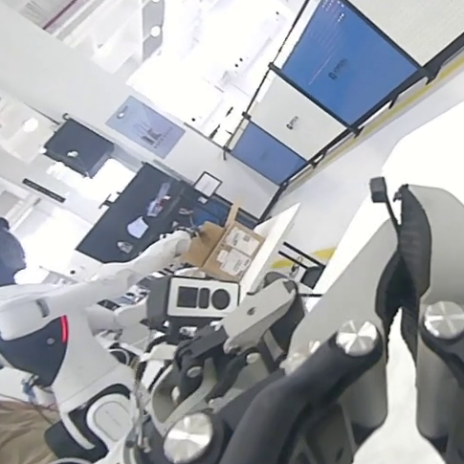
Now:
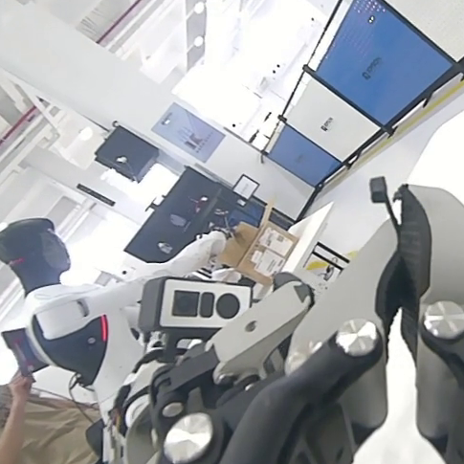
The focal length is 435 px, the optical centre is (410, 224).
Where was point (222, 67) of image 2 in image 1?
[180, 59]
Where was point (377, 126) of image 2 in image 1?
[343, 126]
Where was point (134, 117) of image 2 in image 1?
[87, 109]
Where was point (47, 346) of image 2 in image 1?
[3, 347]
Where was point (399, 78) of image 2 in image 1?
[365, 80]
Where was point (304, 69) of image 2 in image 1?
[270, 66]
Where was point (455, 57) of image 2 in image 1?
[420, 62]
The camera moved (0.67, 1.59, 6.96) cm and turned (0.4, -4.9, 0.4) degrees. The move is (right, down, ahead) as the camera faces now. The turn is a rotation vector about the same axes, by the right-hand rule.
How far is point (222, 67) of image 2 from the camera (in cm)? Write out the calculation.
Match in image 1: (180, 59)
Lens distortion: too large to triangulate
Depth ~ 582.2 cm
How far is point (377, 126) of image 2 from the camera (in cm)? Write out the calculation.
Match in image 1: (343, 126)
Lens distortion: small
Corrected for the turn = (343, 126) rotated by (-0.4, 4.9, -0.4) degrees = (380, 130)
Disparity in y = 130 - 126 = 4 px, too small to triangulate
Depth ~ 431.3 cm
